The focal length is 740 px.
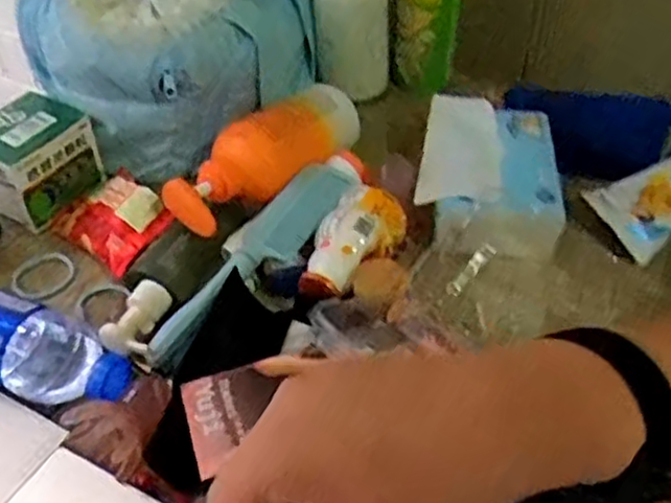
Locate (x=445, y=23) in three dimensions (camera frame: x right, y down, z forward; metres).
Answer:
(0.111, -0.229, 0.737)

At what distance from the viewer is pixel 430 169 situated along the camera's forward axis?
61.4 cm

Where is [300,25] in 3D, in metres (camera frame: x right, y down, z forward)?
(-0.035, -0.225, 0.731)

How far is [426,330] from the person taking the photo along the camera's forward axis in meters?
0.504

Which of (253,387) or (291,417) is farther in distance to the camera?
(253,387)

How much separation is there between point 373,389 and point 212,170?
1.155 feet

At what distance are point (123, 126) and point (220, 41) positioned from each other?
0.405 ft

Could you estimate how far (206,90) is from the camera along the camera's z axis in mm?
633

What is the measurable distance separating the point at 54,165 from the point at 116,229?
0.281ft

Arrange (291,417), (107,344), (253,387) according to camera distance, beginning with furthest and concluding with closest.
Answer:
(107,344)
(253,387)
(291,417)

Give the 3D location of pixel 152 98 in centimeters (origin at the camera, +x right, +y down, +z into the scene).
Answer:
(-15.7, -13.0, 63.0)

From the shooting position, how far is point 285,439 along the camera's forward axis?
0.881 feet

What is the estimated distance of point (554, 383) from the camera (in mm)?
283

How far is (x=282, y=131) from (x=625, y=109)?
320 mm

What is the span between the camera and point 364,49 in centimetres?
75.4

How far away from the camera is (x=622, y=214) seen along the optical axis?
0.618 meters

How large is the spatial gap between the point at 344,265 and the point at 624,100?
338 mm

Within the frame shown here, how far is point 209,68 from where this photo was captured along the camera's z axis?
615 millimetres

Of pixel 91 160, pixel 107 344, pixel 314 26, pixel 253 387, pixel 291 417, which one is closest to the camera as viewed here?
pixel 291 417

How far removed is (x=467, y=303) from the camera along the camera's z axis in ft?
1.948

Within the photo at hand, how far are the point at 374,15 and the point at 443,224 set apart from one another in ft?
0.856

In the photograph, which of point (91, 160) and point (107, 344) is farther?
point (91, 160)

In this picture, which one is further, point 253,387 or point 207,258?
point 207,258
